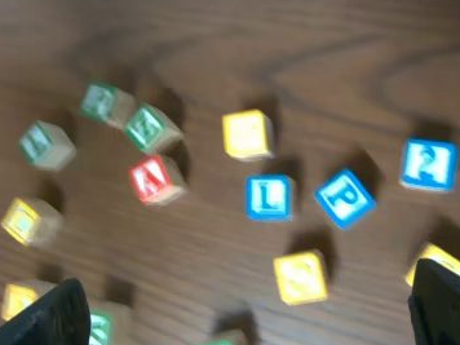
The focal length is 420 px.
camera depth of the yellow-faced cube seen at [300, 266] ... 287 mm
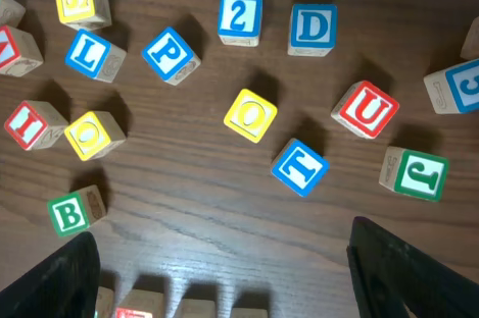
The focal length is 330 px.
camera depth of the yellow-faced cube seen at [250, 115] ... 237 mm
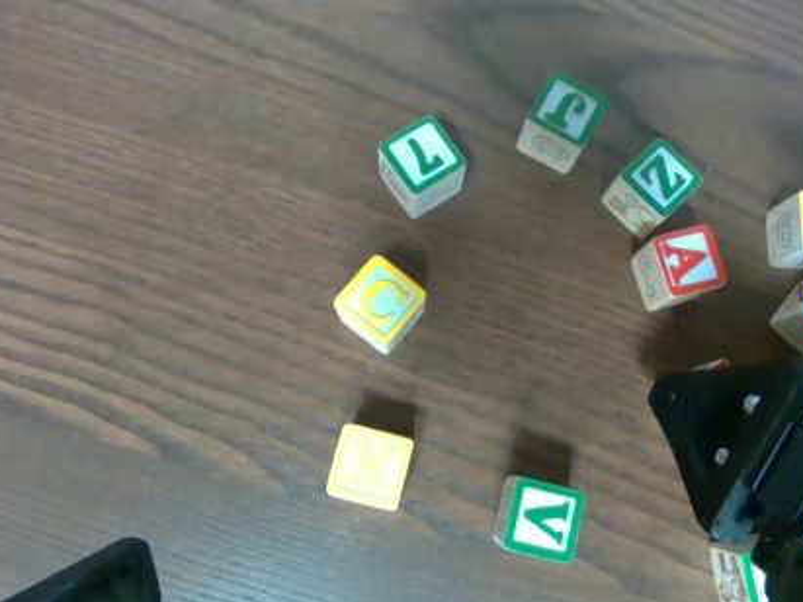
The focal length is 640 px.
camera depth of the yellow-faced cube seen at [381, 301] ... 274 mm
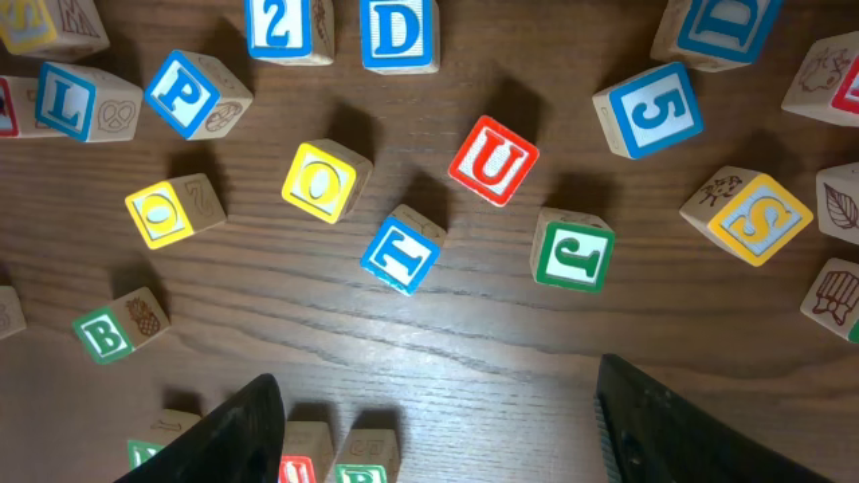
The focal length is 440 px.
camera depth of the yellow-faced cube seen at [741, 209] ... 179 mm
